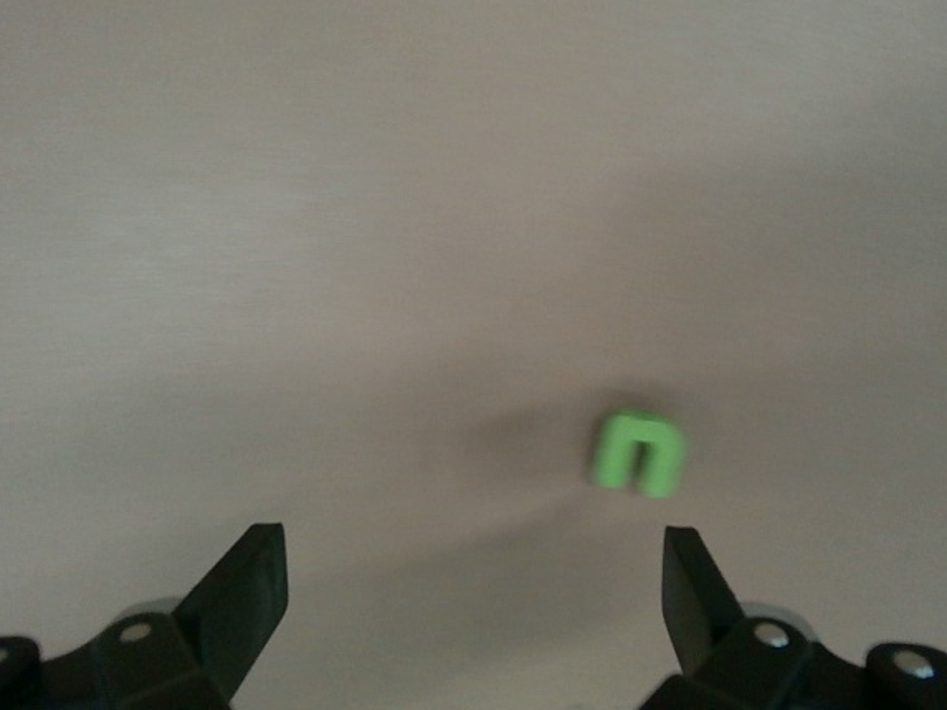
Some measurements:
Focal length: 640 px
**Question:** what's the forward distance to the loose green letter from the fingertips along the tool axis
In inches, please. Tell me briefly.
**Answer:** Still 1.2 inches.

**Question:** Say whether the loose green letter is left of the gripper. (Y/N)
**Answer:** N

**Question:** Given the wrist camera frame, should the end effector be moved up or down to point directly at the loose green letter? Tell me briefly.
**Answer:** Up, in its own frame.

